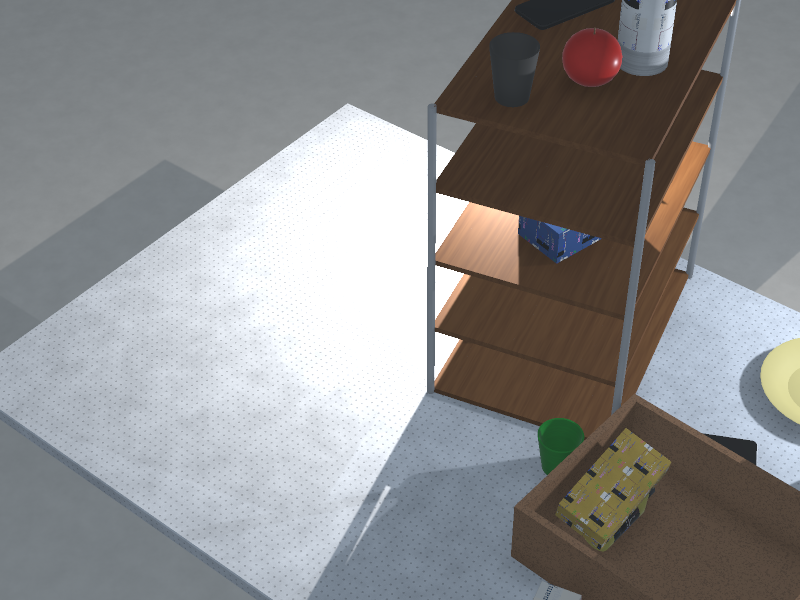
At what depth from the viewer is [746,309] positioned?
251.4 cm

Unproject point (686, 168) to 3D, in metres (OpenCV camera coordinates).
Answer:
(0.475, -0.218, 2.332)

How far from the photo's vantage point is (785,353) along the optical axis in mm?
2410

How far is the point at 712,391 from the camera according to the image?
2.369 m

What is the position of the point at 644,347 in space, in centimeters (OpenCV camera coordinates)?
(42.3, 8.2, 243.3)

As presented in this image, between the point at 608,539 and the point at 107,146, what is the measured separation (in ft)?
8.681

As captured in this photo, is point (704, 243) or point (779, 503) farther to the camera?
point (704, 243)

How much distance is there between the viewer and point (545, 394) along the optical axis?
2355 millimetres

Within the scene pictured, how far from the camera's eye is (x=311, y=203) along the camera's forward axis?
9.011ft

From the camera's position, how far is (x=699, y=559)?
211.4cm

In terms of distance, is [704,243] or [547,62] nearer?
[547,62]

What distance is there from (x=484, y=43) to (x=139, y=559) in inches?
63.16

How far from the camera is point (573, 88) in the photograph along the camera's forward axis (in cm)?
200.4

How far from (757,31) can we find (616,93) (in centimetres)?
292.5

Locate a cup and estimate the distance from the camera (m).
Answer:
[557, 441], 2.252 m

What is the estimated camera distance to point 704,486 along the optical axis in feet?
7.170

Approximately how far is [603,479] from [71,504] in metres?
1.605

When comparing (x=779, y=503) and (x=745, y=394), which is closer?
(x=779, y=503)
